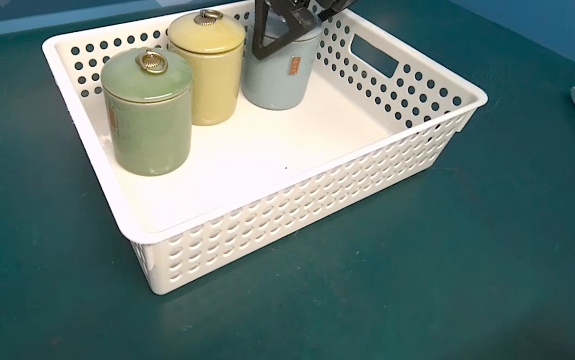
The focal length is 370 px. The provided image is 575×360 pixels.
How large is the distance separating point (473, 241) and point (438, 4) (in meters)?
0.481

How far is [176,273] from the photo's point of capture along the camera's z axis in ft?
0.800

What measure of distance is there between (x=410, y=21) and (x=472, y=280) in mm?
433

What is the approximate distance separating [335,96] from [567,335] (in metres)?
0.276

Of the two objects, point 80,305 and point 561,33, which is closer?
point 80,305

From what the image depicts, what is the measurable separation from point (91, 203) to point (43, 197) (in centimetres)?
4.3

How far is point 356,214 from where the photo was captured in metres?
0.340

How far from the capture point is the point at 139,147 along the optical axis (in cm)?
29.5

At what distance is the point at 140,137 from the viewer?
0.287 m

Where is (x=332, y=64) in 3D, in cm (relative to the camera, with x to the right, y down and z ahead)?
(5.2, -13.6, 47.8)

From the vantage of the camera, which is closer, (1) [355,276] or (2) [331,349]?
(2) [331,349]

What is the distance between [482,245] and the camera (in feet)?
1.141

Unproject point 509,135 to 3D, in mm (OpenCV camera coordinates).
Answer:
(234, -46, 458)

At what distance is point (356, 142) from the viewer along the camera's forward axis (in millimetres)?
403

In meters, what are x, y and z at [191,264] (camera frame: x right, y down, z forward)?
(-0.068, 0.055, 0.248)

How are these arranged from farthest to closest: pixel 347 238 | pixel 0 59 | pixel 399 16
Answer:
pixel 399 16, pixel 0 59, pixel 347 238

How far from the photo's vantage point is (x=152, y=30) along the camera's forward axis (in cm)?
37.0

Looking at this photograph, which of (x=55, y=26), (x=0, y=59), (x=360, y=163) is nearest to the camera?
(x=360, y=163)

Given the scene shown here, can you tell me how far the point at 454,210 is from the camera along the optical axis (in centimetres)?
36.8

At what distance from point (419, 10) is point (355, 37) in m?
0.185

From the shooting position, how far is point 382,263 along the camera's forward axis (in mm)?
314

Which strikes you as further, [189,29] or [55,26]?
[55,26]

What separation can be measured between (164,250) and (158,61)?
150 mm
